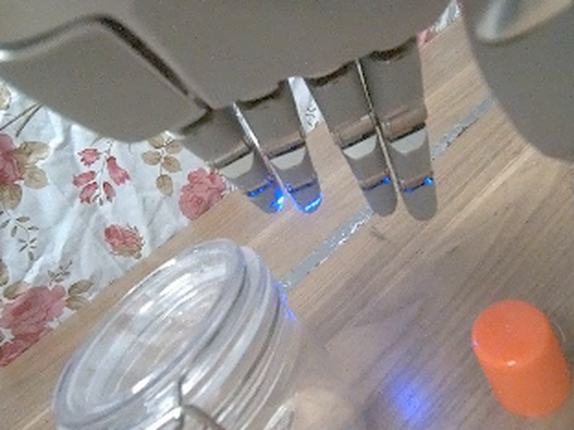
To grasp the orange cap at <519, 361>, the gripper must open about 2.5 cm.
